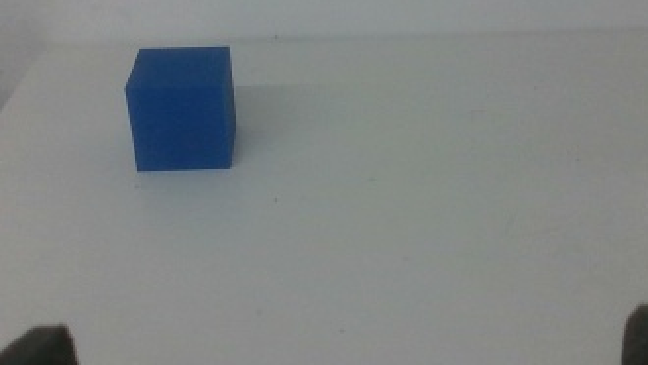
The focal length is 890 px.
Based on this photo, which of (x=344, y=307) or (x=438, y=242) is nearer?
(x=344, y=307)

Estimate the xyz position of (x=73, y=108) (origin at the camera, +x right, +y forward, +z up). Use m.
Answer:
(-0.161, 0.573, 0.047)

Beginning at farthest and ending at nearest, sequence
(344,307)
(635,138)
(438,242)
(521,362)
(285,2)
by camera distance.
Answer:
(285,2) > (635,138) > (438,242) > (344,307) > (521,362)

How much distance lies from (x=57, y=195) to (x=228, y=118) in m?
0.101

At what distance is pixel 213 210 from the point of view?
1.514 ft

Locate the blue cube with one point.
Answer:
[181,108]

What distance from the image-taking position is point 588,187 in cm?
46.2

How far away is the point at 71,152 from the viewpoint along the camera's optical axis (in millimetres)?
524

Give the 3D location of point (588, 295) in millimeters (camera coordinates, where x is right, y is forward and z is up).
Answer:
(116, 389, -49)

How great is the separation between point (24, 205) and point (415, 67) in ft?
0.887

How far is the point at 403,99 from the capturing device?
0.562 meters

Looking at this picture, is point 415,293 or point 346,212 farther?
point 346,212

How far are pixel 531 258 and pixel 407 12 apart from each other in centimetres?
28.1

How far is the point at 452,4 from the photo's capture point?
0.638 metres

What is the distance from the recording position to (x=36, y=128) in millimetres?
551

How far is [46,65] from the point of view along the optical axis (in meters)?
0.636

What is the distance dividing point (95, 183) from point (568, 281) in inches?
10.10

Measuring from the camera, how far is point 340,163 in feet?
1.632
